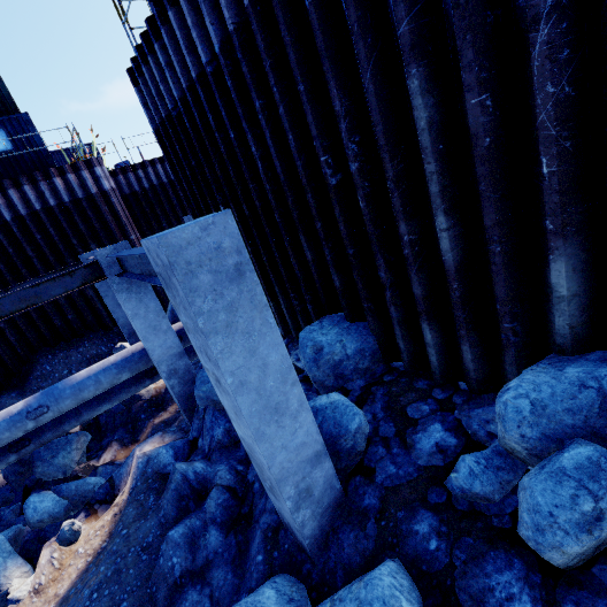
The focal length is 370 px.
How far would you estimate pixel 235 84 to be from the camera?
5.36 metres

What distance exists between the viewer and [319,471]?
12.0ft

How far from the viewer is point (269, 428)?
10.8 ft

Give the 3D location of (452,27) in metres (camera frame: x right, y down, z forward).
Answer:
(1.13, -2.08, 2.85)

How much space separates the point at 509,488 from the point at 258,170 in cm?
542

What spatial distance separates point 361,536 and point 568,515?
1967mm

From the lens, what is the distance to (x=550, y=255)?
2.94m

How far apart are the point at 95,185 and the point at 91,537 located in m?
13.1

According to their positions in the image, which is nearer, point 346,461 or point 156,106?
point 346,461

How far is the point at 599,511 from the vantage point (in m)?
2.29

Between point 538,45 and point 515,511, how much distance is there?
11.3 feet

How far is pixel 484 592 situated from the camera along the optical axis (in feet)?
8.77

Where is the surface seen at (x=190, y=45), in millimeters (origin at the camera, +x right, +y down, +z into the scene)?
(-1741, -3966, 5903)

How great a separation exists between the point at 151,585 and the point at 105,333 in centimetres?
1279

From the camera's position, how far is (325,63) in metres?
3.90

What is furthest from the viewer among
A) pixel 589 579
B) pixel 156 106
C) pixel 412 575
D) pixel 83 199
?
pixel 83 199

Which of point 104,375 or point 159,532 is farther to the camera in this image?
point 104,375

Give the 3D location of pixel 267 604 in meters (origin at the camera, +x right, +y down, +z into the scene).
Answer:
(-0.35, 2.89, 3.41)

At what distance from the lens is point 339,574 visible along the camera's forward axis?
3535 millimetres

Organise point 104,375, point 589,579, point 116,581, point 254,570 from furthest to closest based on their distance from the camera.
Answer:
point 104,375, point 116,581, point 254,570, point 589,579

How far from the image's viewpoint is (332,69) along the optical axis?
3883 mm

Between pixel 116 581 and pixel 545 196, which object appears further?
pixel 116 581

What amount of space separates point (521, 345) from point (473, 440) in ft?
3.52
